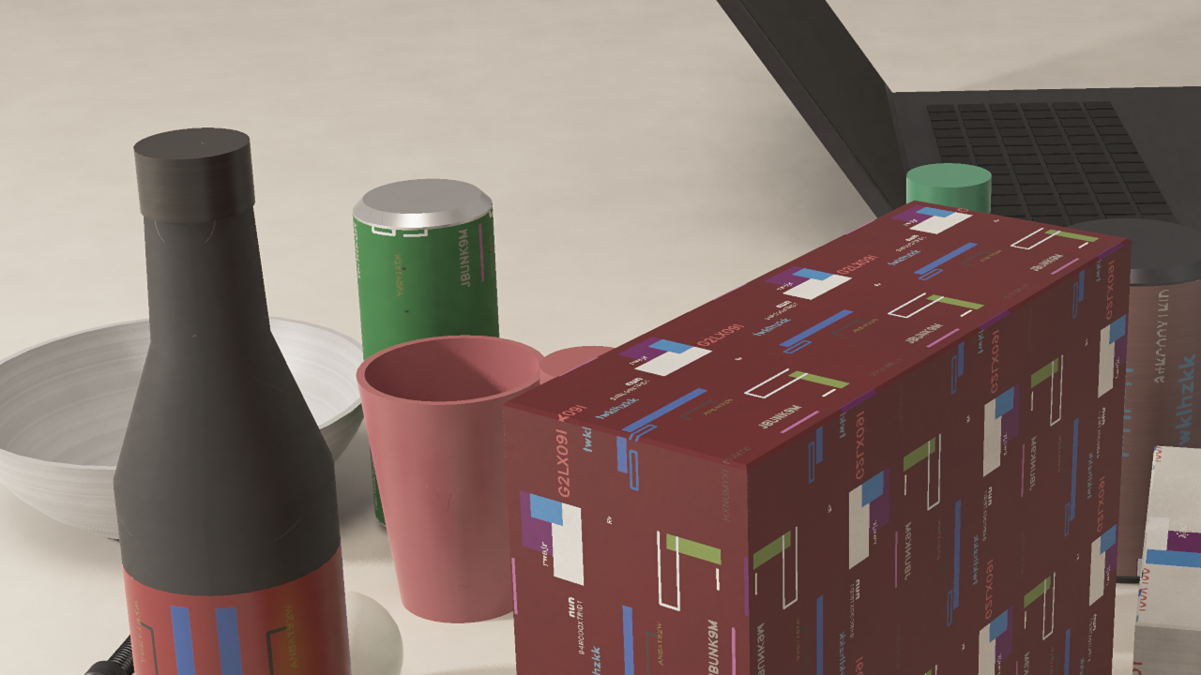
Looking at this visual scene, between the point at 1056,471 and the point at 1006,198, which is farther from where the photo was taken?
the point at 1006,198

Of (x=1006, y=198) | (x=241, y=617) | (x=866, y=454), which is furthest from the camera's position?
(x=1006, y=198)

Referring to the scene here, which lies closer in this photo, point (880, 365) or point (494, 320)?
point (880, 365)

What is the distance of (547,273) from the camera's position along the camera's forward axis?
1.220 metres

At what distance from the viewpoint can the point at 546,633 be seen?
505 mm

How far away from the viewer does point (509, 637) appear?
0.847 meters

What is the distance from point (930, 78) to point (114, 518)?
0.819m

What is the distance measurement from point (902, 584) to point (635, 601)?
2.61 inches

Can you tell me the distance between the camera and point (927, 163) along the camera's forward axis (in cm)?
133.9

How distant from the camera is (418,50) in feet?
5.542

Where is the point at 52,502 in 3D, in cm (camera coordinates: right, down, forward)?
(-20.7, 6.3, 89.4)

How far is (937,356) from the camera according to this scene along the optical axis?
0.509 metres

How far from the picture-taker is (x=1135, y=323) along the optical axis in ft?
2.721

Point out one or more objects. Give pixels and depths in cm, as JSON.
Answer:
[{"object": "cup", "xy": [446, 468], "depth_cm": 82.8}, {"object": "laptop", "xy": [994, 130], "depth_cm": 139.4}]

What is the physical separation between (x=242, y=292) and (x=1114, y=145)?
839mm

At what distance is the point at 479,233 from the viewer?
0.887 metres

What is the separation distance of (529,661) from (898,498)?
87 mm

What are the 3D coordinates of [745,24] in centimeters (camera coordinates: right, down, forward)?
(7.0, -15.0, 113.7)
